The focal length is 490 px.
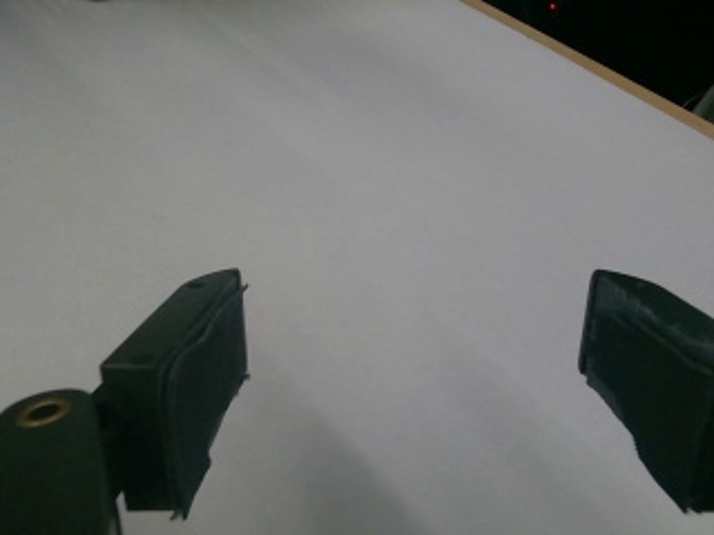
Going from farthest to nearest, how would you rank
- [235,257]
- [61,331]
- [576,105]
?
1. [576,105]
2. [235,257]
3. [61,331]

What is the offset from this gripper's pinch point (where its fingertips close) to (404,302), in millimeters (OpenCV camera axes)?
(5, 6, 67)

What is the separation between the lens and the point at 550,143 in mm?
288

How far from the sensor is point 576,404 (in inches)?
6.38

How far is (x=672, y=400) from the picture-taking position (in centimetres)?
7.0

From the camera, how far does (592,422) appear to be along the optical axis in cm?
15.8

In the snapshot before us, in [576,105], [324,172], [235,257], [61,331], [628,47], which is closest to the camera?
[61,331]

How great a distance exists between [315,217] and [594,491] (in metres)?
0.138

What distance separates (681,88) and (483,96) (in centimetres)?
153.9

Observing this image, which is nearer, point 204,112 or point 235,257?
point 235,257

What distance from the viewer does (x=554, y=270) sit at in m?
0.208

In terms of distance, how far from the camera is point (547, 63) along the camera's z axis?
37.9 centimetres

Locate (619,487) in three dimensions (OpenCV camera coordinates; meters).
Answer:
(0.080, 0.067, 0.144)

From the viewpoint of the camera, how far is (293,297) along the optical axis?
170 mm

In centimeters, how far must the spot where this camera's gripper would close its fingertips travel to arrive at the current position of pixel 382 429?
5.2

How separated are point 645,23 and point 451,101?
165.6cm

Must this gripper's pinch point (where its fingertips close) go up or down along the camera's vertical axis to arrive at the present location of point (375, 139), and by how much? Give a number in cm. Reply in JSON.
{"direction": "up", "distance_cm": 7.3}

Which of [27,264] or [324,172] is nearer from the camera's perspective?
[27,264]

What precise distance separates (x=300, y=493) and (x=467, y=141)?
209mm

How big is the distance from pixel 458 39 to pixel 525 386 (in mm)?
308

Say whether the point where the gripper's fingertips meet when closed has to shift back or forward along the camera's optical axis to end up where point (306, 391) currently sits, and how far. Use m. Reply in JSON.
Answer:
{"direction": "forward", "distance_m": 0.034}

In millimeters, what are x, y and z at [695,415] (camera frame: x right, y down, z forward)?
(47, 21, 65)

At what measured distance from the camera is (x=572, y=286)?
0.667ft

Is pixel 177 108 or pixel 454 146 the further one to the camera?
pixel 454 146

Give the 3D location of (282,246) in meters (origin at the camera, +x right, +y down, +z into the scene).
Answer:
(-0.028, -0.008, 0.186)

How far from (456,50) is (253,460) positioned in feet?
1.083

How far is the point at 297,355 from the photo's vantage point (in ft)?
0.506
